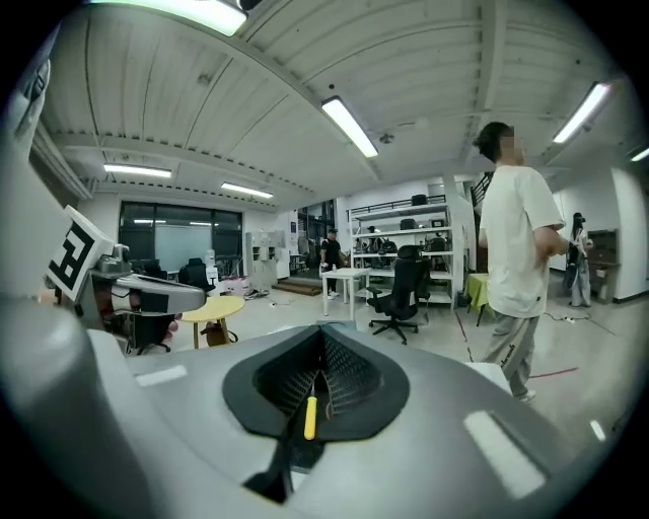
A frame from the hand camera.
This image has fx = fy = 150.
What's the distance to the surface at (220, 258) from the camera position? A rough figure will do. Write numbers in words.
Fourteen feet.
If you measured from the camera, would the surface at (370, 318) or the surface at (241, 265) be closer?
The surface at (370, 318).
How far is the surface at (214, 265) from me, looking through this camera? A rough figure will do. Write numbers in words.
Twelve feet.
